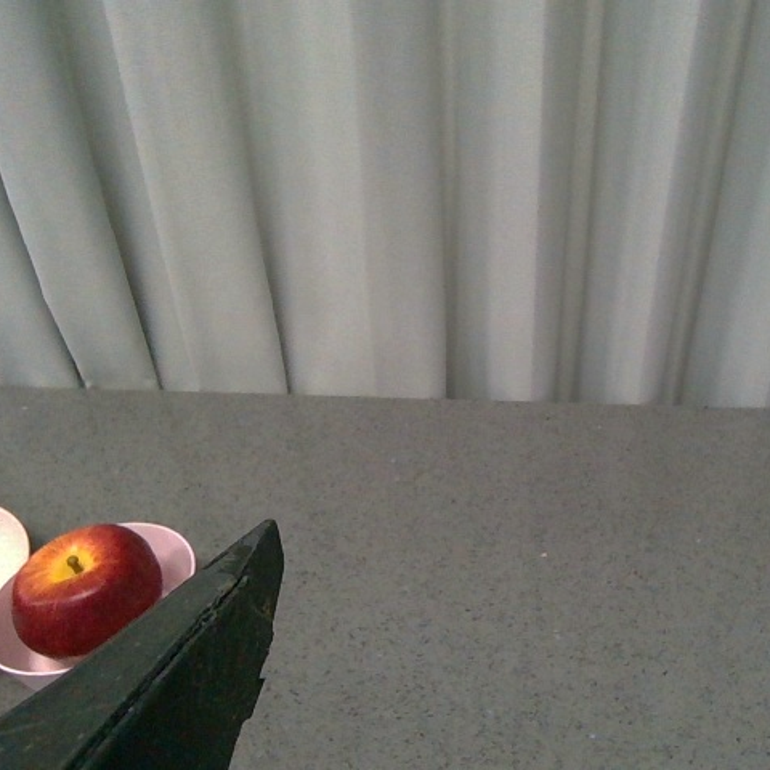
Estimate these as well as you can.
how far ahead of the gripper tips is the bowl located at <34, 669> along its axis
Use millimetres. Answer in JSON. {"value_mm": 172}
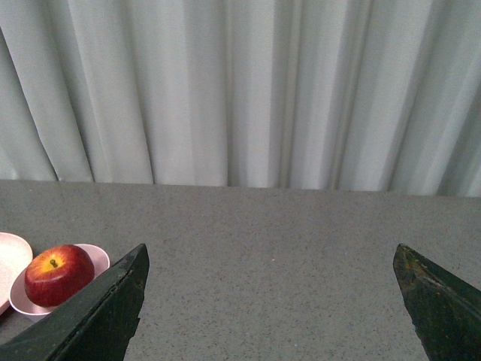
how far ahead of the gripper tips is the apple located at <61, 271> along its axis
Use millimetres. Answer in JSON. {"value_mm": 189}
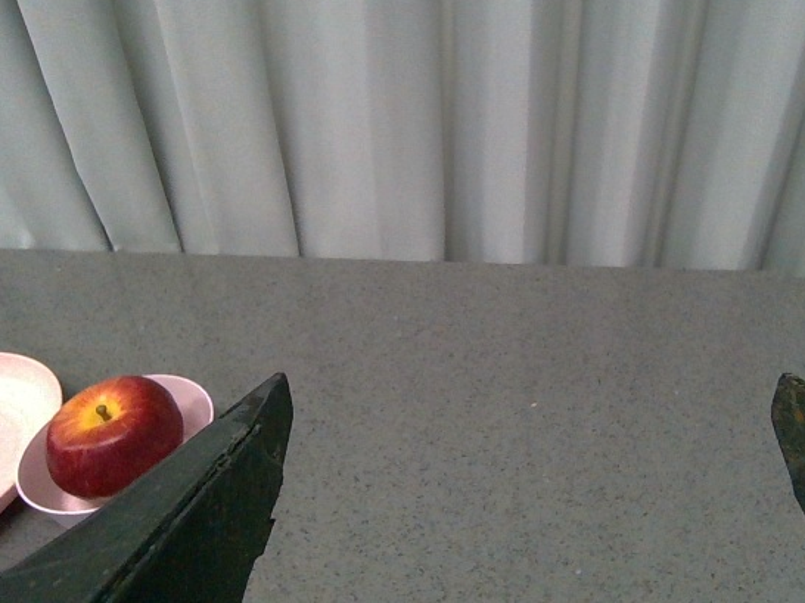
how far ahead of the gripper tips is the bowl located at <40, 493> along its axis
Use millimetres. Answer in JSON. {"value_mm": 176}
